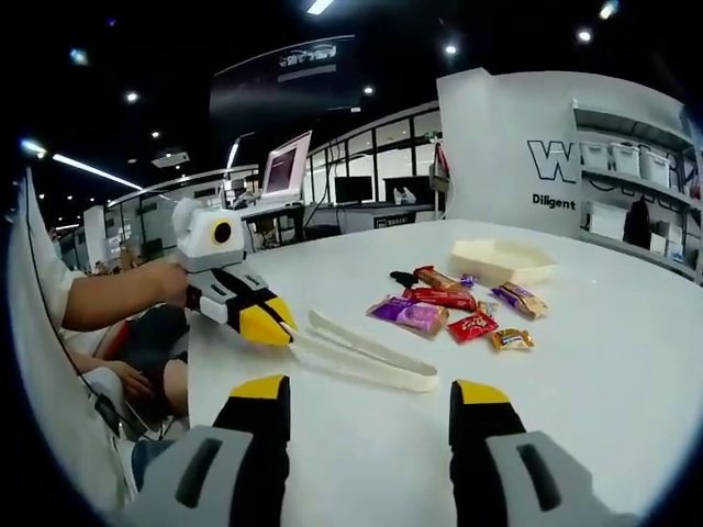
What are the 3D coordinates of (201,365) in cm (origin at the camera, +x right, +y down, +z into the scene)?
(-16.0, 8.7, 17.5)

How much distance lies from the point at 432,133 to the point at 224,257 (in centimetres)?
384.0

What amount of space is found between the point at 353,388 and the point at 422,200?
9.568 feet

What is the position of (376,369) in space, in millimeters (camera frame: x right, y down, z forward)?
(10, 72, 170)

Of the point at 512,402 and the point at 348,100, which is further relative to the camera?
the point at 348,100

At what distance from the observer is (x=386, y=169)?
4.030m

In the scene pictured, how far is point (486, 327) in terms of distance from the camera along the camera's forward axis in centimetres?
20.0

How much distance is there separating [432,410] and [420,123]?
4.130 metres

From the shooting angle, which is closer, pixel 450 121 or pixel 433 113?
pixel 450 121

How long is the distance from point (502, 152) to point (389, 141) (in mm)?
2363

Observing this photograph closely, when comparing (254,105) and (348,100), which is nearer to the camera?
(254,105)

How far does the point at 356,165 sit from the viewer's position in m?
4.611

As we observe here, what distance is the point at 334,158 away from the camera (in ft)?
16.521

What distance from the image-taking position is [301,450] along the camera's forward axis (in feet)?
0.349

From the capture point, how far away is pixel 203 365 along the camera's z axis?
0.176 m

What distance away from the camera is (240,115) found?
9.060 ft

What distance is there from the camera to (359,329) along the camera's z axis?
23.4 centimetres
